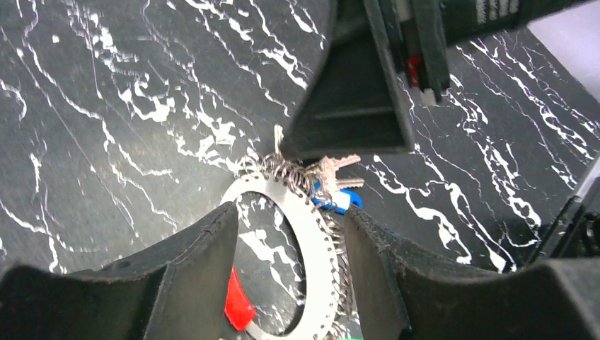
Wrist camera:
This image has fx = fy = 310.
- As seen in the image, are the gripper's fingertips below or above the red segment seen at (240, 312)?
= above
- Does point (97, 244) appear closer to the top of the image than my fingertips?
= no
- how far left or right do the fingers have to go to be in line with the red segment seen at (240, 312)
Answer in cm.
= left by 3.4
